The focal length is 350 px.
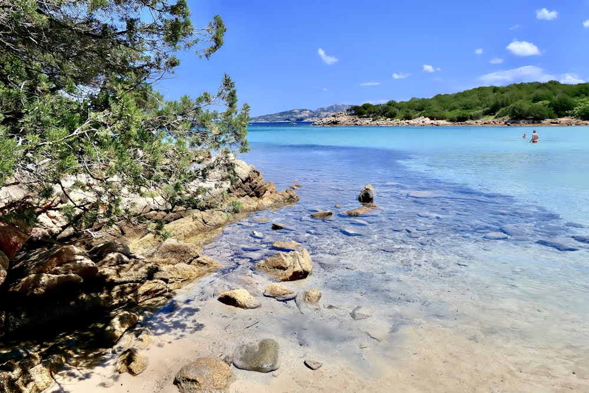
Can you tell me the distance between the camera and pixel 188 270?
8133mm

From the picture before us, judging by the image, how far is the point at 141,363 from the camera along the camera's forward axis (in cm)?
490

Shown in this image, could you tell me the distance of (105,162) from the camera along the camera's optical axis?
4.15 m

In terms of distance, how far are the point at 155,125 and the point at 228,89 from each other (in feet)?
5.46

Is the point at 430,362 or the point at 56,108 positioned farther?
the point at 430,362

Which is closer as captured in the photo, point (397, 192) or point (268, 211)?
point (268, 211)

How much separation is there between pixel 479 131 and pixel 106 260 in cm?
7482

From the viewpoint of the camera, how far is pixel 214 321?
6242 millimetres

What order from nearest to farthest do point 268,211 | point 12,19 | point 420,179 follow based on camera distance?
point 12,19 < point 268,211 < point 420,179

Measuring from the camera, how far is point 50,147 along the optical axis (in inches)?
141

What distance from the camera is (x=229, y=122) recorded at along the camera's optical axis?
644 cm

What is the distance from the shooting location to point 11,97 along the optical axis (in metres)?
4.05

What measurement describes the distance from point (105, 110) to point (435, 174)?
21771mm

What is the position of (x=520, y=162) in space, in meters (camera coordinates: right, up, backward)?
(17.12, 2.58, -26.28)

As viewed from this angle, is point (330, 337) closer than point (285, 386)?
No

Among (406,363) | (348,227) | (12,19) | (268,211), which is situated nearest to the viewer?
(12,19)

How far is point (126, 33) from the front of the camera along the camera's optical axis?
5.49 m

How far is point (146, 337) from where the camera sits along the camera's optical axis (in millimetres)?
5547

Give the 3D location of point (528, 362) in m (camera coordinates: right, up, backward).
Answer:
(3.41, -2.42, -5.07)

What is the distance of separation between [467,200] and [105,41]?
15036mm

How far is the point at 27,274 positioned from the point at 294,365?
15.0ft

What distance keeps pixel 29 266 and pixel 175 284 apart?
104 inches

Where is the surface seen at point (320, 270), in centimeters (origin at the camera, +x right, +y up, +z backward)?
(64, -182, -855)
